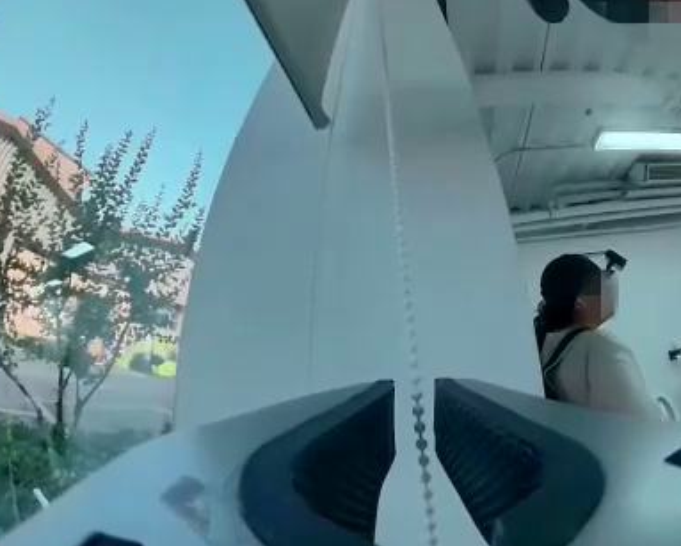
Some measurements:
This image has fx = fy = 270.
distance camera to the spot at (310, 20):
26 centimetres.
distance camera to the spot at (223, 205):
35 centimetres.
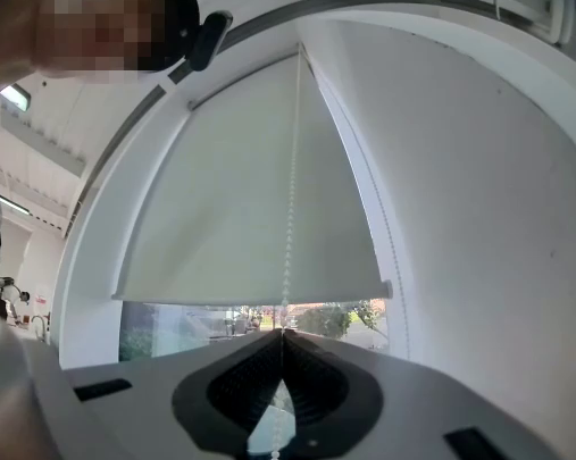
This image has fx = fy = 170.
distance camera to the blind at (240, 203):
32 centimetres.
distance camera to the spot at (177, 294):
28 centimetres.
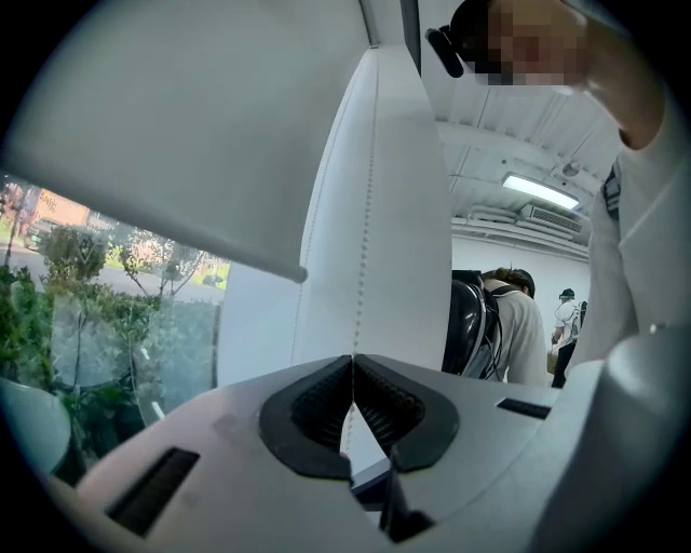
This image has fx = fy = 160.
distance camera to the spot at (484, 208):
183 centimetres.
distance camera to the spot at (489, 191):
155 centimetres.
